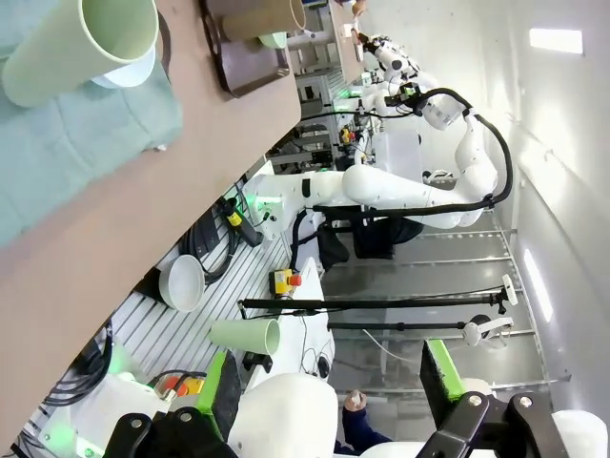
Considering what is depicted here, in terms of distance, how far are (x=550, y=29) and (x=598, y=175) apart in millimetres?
1561

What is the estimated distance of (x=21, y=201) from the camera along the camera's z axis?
247mm

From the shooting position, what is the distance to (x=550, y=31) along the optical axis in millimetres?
2357

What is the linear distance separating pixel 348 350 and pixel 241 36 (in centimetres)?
312.1

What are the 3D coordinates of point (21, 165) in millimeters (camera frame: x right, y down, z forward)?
(-275, -67, 252)

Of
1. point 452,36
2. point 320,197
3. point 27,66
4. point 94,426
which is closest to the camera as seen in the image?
point 27,66

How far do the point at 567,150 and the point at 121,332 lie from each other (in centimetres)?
364.8

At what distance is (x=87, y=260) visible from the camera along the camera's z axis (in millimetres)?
349

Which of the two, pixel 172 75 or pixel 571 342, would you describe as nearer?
pixel 172 75

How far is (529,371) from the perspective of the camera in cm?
273.5

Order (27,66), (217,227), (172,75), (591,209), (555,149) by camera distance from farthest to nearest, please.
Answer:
(555,149), (591,209), (217,227), (172,75), (27,66)

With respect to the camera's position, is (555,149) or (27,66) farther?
(555,149)

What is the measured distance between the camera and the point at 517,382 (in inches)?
106.38

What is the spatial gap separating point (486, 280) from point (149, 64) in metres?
4.248

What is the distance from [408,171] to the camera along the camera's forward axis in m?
2.680

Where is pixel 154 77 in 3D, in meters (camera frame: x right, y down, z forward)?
(-0.214, -0.224, 0.431)

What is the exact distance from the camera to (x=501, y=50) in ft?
11.584

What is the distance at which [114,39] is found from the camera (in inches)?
9.49

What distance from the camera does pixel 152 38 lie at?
232 mm

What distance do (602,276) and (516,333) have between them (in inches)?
48.20

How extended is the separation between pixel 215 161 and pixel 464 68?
14.656 feet

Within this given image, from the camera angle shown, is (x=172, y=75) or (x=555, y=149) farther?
(x=555, y=149)

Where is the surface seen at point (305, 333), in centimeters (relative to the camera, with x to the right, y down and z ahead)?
(0.6, 37.5, 127.6)
